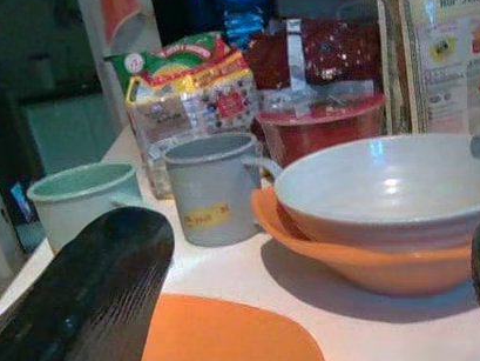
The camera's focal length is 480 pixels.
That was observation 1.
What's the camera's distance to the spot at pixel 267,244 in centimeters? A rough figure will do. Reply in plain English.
Estimated at 39 centimetres.
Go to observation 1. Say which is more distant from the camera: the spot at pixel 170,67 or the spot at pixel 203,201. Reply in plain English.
The spot at pixel 170,67, by depth.
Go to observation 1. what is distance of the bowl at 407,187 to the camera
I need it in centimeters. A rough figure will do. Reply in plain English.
Maybe 35 centimetres.
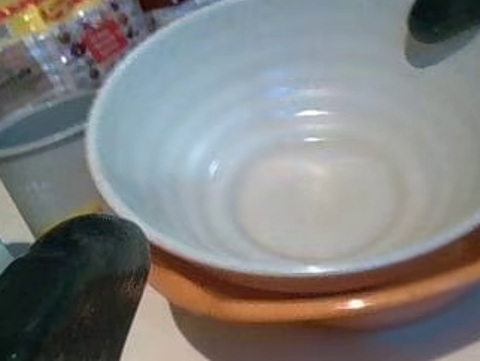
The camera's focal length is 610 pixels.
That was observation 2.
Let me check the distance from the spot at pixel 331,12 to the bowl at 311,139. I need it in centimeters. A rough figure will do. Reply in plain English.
6 centimetres or so.
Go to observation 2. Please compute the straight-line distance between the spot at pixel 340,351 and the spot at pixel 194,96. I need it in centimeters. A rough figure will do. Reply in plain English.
It comes to 13 centimetres.
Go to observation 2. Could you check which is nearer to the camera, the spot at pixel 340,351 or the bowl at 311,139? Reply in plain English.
That would be the spot at pixel 340,351.
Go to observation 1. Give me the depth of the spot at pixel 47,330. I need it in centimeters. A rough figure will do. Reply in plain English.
About 6 centimetres.
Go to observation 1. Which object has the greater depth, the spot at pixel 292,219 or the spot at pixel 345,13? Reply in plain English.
The spot at pixel 345,13 is deeper.
